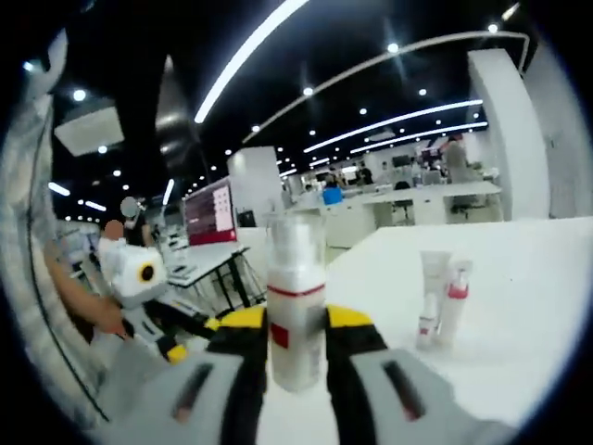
depth of the point at (248, 159)
(in meters) Answer: 4.68
For the point at (355, 202) and the point at (380, 137), whose distance to the camera is larger? Answer: point at (380, 137)
Please tell me the depth of the point at (327, 158) as seen from the camera. (in meters) Answer: 5.35
I want the one farther from the camera, the point at (291, 171) or the point at (252, 68). Answer: point at (291, 171)
Tell me the distance from the viewpoint to the point at (328, 192). (in meters) Answer: 3.23
The point at (355, 202) from the point at (248, 159), distance (meters)? Answer: 3.09
